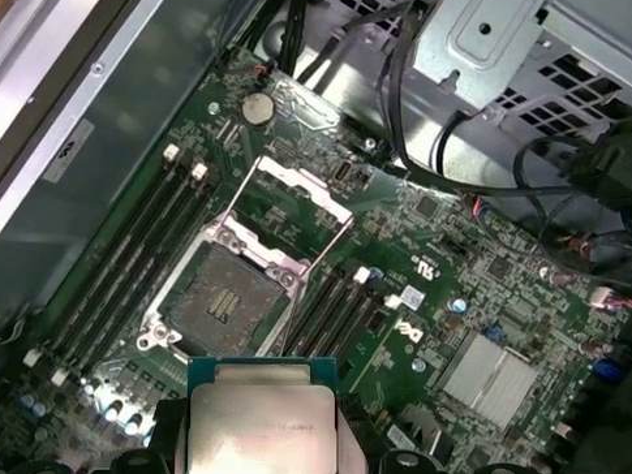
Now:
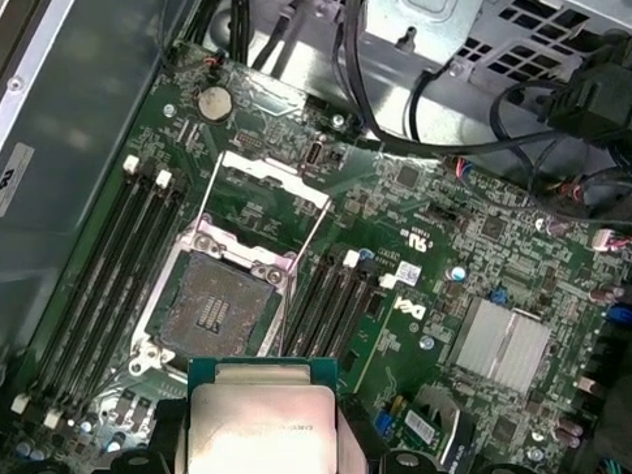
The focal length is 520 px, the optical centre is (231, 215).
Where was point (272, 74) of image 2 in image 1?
[315, 90]
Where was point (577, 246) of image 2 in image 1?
[576, 299]
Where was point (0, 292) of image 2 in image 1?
[37, 251]
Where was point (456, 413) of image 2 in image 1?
[437, 433]
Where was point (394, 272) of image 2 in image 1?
[399, 294]
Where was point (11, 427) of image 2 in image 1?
[18, 379]
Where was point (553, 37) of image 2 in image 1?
[585, 99]
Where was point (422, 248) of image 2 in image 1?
[429, 276]
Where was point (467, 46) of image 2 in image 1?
[504, 94]
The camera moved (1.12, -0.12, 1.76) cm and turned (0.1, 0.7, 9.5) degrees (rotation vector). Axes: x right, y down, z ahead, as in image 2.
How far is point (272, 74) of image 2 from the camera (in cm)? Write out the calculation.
In image 1: (315, 90)
Lens distortion: small
Without the rotation = (315, 90) rotated by (-0.1, -0.7, -9.5) degrees = (287, 80)
Parallax in x = 287 - 272 = 15 px
Pixels from centre = 287 - 231 = 56 px
Depth = (focal length · move right - pixels from centre · move ahead) / parallax = (520 · 1.12 - 56 · 1.76) / 15 = (582.4 - 98.56) / 15 = 483.84 / 15 = 32.3 cm
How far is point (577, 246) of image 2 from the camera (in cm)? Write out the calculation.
In image 1: (576, 299)
Lens distortion: small
Without the rotation = (576, 299) rotated by (-0.1, -0.7, -9.5) degrees = (576, 242)
Parallax in y = 242 - 246 = -4 px, too small to triangulate
Depth by eye ≈ 30.5 cm
